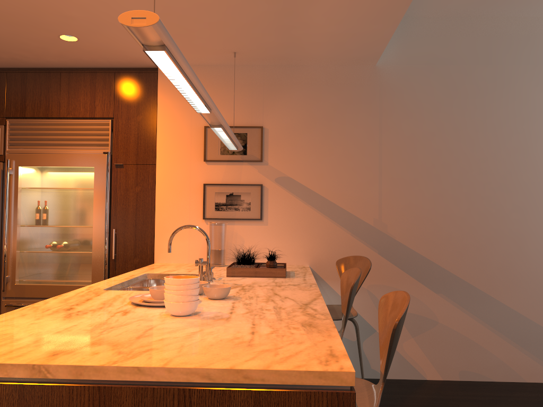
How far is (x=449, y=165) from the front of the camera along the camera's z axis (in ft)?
12.7

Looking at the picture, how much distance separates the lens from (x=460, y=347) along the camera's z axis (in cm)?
383

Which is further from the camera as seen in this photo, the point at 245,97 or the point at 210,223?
the point at 245,97

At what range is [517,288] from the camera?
3827 millimetres

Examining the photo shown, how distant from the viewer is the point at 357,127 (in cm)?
392

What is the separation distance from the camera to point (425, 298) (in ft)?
12.6

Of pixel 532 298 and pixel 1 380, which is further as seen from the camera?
pixel 532 298

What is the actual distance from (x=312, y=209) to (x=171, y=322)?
2.34 meters

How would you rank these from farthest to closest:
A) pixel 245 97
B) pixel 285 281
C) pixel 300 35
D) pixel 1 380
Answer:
pixel 245 97 → pixel 300 35 → pixel 285 281 → pixel 1 380

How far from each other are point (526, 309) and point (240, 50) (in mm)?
3089

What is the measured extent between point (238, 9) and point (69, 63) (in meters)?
1.86

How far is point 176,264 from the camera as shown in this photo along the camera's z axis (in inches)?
152

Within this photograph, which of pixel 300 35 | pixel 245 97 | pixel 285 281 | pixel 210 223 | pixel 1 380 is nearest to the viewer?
pixel 1 380

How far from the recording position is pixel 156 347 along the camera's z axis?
1384 mm

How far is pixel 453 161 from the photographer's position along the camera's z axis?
388cm

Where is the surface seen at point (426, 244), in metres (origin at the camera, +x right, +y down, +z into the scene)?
(1.27, 0.33, 3.86)

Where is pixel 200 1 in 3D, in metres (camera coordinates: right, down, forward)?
(-0.42, -1.21, 2.81)

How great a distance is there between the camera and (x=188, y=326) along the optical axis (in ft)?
5.44

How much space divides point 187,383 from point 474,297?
10.6ft

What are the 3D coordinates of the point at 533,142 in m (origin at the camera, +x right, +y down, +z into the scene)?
(2.15, -0.50, 3.86)

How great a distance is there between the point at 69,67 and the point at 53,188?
1.06 m

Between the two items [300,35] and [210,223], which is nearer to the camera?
[300,35]

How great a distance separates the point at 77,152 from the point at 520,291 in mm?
3874
